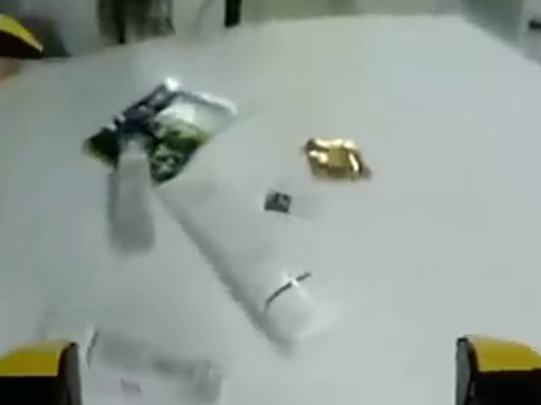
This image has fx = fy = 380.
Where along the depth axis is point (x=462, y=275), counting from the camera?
31.8 cm.
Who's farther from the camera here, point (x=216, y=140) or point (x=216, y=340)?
Point (x=216, y=140).
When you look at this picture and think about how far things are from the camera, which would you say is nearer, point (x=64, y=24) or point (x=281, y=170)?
Point (x=281, y=170).
